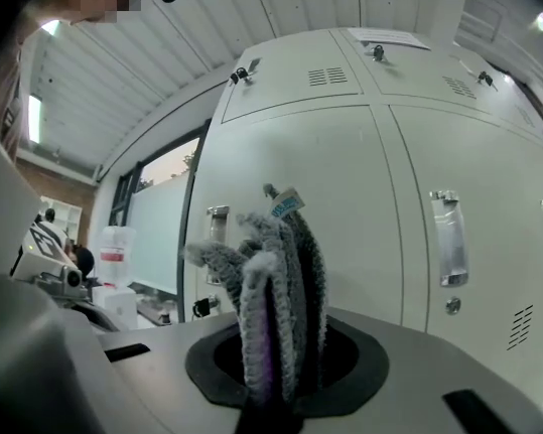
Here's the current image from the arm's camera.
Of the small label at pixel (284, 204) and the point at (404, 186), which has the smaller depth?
The small label at pixel (284, 204).

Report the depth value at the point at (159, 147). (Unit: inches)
75.4 in.

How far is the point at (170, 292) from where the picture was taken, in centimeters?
128.8 cm.

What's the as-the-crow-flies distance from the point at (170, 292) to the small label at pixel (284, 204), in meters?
1.750 m.

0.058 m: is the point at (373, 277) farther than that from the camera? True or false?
True.

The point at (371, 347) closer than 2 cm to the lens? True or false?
False.

